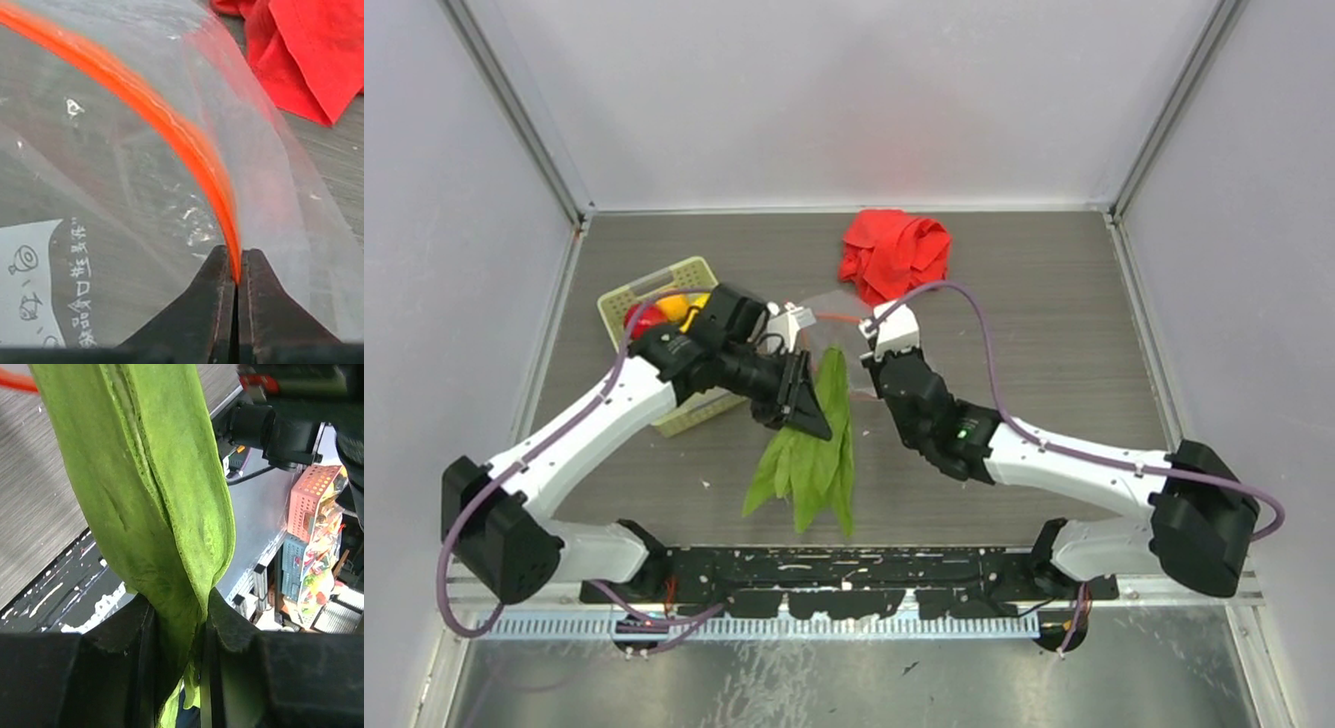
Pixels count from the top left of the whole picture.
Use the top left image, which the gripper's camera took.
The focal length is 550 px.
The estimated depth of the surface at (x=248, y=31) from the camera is 15.9 inches.
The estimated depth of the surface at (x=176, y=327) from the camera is 3.6 inches.
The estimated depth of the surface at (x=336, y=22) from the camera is 14.2 inches.
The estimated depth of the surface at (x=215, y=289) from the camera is 4.3 inches.
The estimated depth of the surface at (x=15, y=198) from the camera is 12.8 inches.
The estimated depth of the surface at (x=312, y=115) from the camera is 15.5 inches.
